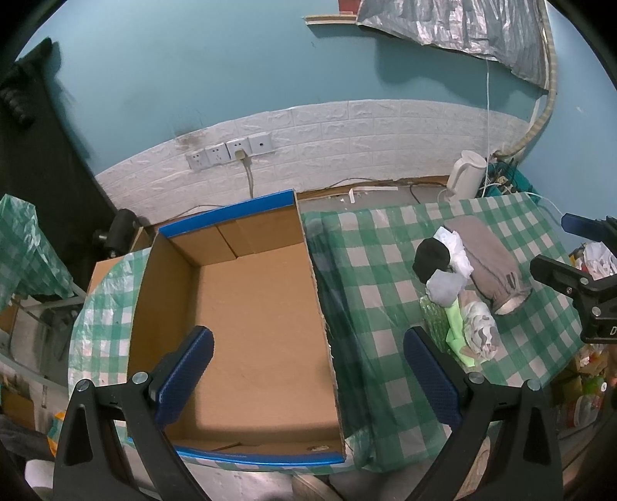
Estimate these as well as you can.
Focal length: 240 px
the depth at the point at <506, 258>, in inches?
~11.7 inches

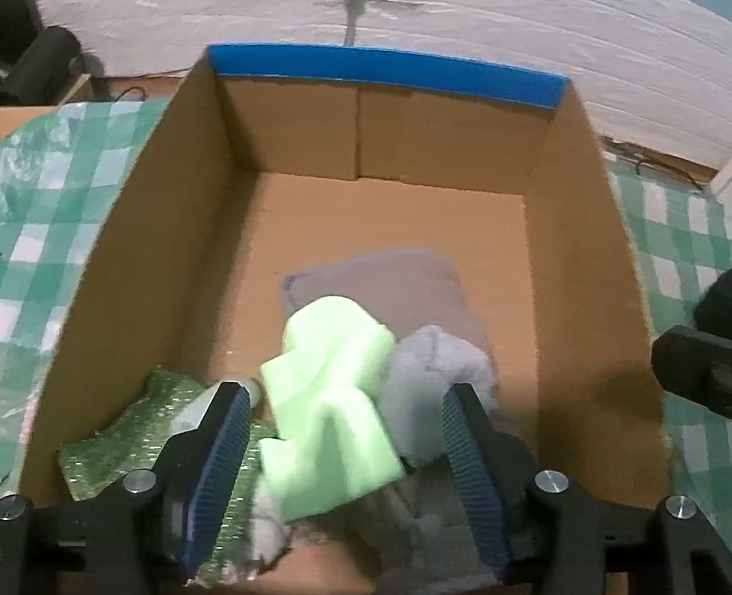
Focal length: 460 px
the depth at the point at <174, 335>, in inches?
~9.8 inches

